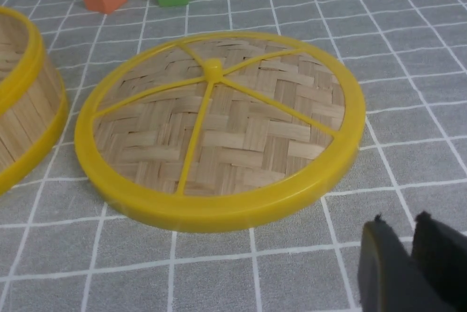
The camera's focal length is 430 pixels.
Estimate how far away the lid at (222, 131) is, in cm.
31.3
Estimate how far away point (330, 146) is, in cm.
28.5
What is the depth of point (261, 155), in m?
0.281
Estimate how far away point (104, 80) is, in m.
0.377
